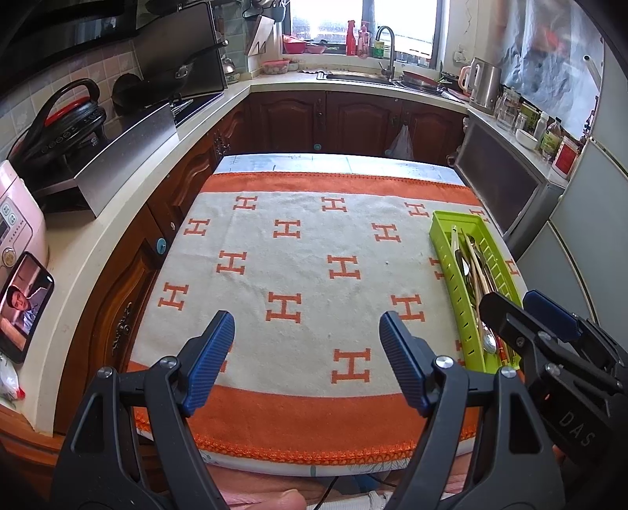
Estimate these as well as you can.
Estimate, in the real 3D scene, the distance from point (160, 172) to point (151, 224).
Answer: Approximately 113 mm
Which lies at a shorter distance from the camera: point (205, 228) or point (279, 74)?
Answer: Point (205, 228)
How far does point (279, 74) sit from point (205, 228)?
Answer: Approximately 1155 mm
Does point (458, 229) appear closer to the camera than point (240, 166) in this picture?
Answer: Yes
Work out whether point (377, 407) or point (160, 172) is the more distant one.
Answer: Point (160, 172)
